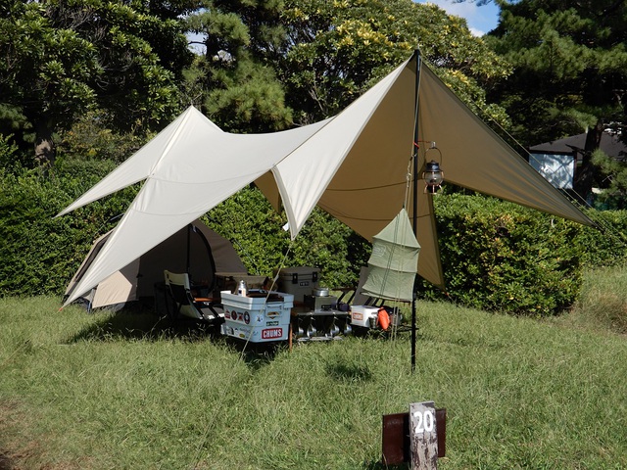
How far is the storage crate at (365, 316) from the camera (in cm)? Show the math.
Edges: (350, 316), (377, 316)
Actual span: about 24.2 cm
Span in the image = 377 - 350 = 27 px
Focal length: about 670 px
Depth = focal length * actual span / span in the image = 670 * 24.2 / 27 = 600.5 cm
